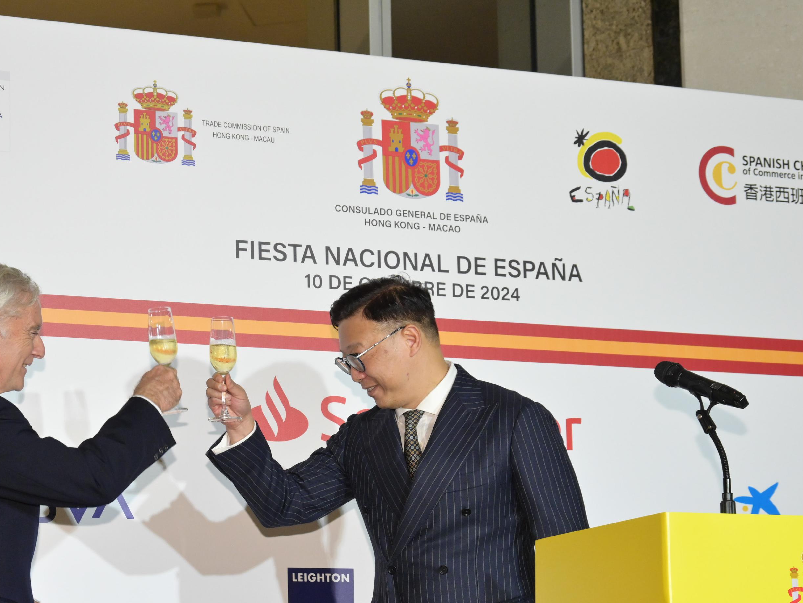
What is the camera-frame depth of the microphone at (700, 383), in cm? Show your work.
Opposite edges: (655, 366), (746, 407)
True size parallel to the image plane: about 19.0 cm
Apparent size = sqrt((746 - 655)^2 + (407 - 366)^2) = 100 px
Focal length: about 1130 px
Distance = focal length * true size / apparent size = 1130 * 19.0 / 100 = 214.7 cm
